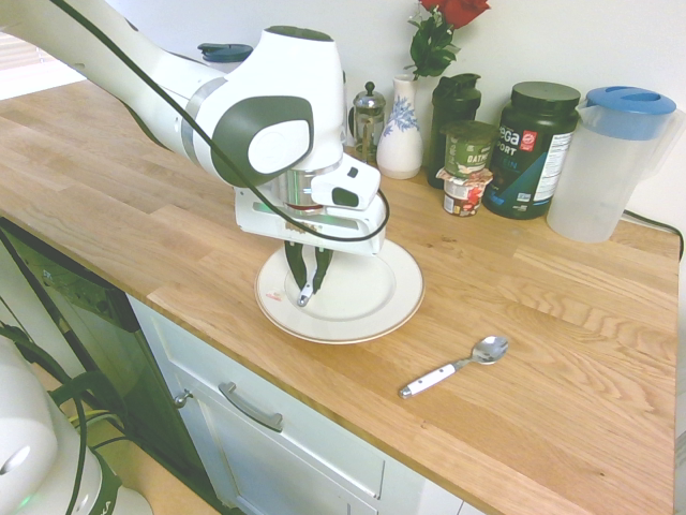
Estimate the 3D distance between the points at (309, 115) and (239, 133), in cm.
7.3
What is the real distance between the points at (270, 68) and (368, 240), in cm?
22.9
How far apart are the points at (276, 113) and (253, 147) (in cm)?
3.6
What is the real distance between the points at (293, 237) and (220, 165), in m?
0.197
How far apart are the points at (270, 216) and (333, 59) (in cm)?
21.1
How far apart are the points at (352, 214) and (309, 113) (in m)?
0.145
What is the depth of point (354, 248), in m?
0.539
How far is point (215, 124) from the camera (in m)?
0.359
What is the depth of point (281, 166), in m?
0.397
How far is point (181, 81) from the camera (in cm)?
39.6
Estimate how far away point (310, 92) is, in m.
0.407
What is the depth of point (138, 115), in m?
0.415
